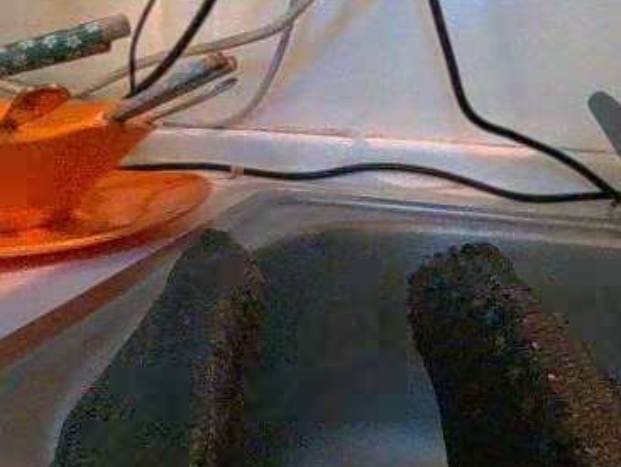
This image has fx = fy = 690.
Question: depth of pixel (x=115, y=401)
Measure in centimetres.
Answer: 6.6 cm

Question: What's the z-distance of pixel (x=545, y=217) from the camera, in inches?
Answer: 17.3 in

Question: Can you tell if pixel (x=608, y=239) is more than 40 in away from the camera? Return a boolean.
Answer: False

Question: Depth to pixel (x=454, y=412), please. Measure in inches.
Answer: 3.6 in

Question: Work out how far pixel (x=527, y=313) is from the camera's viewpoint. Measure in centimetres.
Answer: 8.0 cm

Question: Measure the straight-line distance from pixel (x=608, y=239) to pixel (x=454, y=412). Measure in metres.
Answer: 0.364 m

